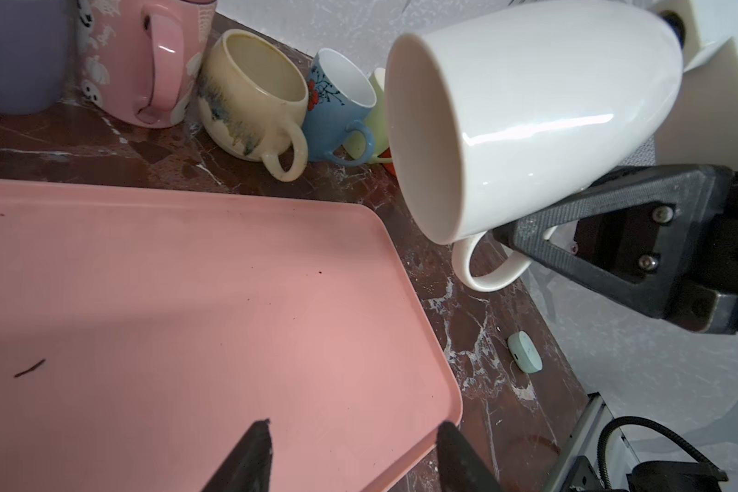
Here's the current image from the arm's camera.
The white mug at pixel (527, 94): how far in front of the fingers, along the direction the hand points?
Around 5.3 cm.
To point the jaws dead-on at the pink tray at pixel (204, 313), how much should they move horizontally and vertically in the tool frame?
11.5 cm left, 5.1 cm down.
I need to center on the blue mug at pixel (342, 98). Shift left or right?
Left.
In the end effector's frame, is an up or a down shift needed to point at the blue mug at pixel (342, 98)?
Up.
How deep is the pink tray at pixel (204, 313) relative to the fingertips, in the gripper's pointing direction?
Around 13.8 cm.
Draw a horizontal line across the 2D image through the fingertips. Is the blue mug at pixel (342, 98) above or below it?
Above.
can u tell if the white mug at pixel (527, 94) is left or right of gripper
Right.
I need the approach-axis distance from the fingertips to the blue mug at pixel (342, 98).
Around 30.9 cm.
